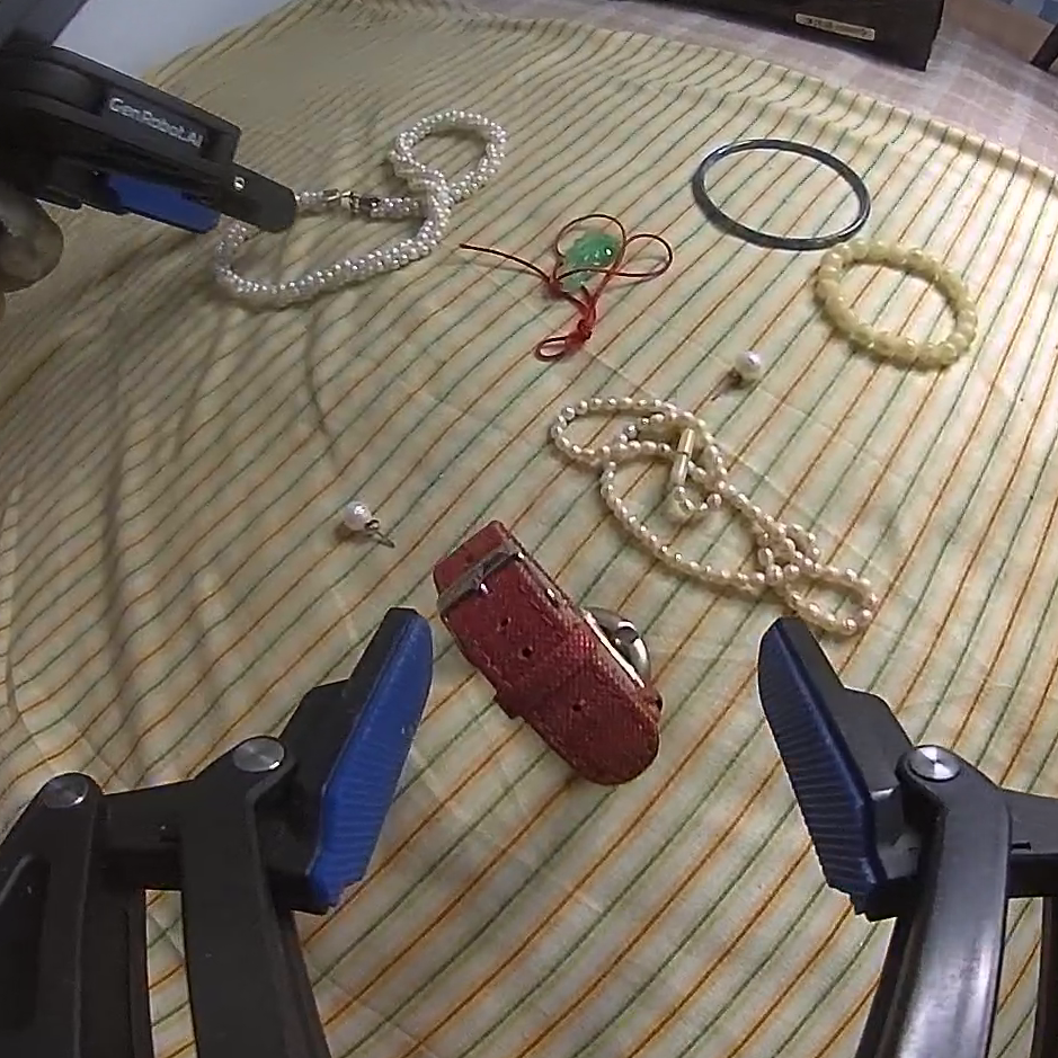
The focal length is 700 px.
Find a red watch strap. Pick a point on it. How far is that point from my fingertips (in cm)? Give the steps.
Where the fingertips would meet: at (594, 631), depth ≈ 12.9 cm
Red watch strap: at (516, 625), depth ≈ 12.2 cm
Ahead = object depth − fingertip depth = 12.2 − 12.9 = -0.7 cm
Right of the fingertips ≈ -1.4 cm
Down from the fingertips ≈ -0.3 cm
Distance = √(ahead² + right² + down²) = √((-0.7)² + (-1.4)² + (-0.3)²) = 1.6 cm
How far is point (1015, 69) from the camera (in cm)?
33.1
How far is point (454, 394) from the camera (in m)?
0.215
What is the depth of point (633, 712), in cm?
12.1
